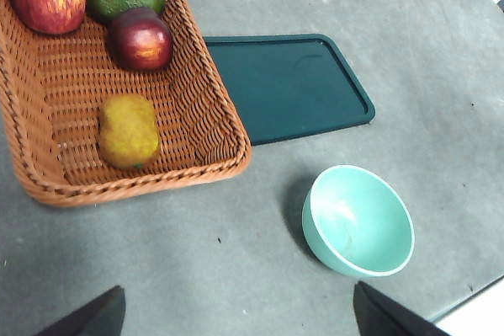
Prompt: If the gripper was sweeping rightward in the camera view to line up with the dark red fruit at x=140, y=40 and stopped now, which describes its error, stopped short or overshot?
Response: overshot

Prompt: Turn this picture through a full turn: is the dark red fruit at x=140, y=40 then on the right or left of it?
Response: left

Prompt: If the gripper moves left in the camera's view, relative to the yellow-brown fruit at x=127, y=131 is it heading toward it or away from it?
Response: toward it

